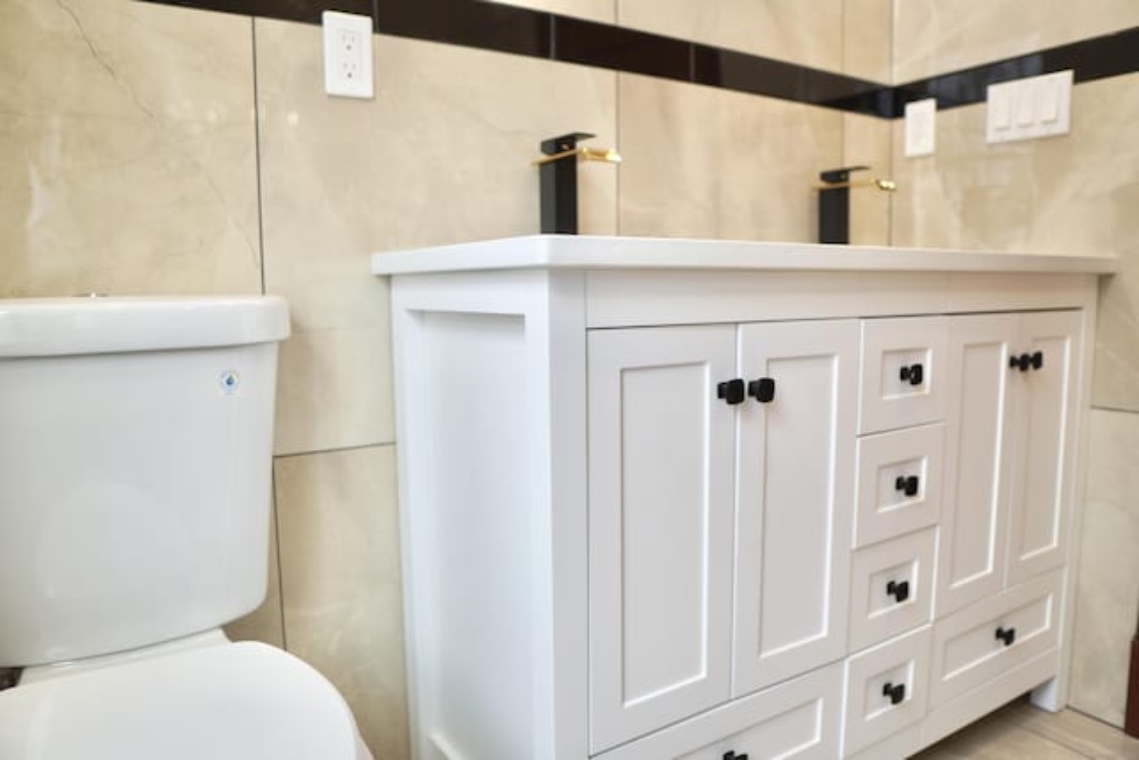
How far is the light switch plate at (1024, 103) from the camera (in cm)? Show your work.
Edges: (985, 114), (1071, 102)
Real size ≈ 16.7 cm
Apparent size = sqrt((1071 - 985)^2 + (114 - 102)^2) = 87 px
Focal length ≈ 800 px
Distance from the camera = focal length * real size / apparent size = 800 * 16.7 / 87 = 153.6 cm
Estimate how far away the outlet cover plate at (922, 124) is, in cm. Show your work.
Edges: (919, 100), (919, 156)
Real size ≈ 12.3 cm
Apparent size = 156 - 100 = 56 px
Distance from the camera = focal length * real size / apparent size = 800 * 12.3 / 56 = 175.7 cm
